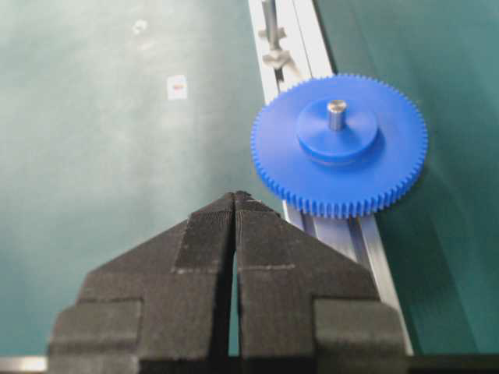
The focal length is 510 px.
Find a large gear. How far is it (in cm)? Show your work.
Location: (348, 171)
Edge pixels: (254, 160), (427, 132)
Span in the image = √((427 - 254)² + (160 - 132)²) = 175 px
Physical span ≈ 11.1 cm
Depth = focal length · physical span / span in the image = 510 · 11.1 / 175 = 32.3 cm
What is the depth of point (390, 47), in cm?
44.8
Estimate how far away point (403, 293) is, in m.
0.323
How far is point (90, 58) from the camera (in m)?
0.506
